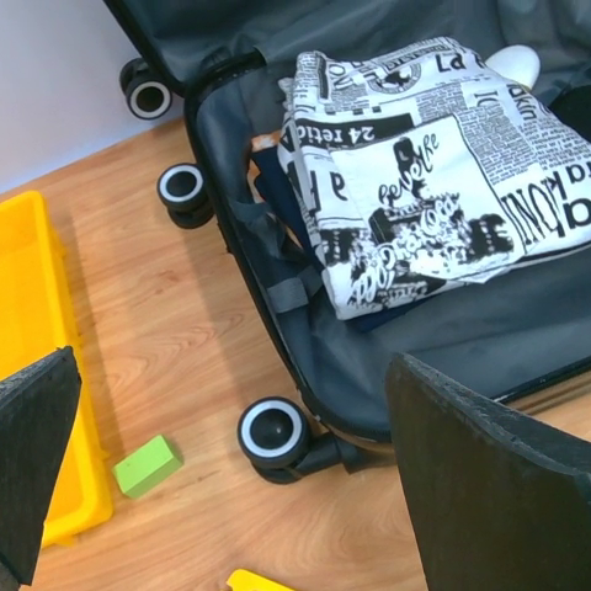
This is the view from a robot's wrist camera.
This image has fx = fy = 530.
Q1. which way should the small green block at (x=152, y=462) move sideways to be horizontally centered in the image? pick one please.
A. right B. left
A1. A

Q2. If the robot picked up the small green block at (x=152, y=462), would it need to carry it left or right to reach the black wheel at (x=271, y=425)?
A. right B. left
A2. A

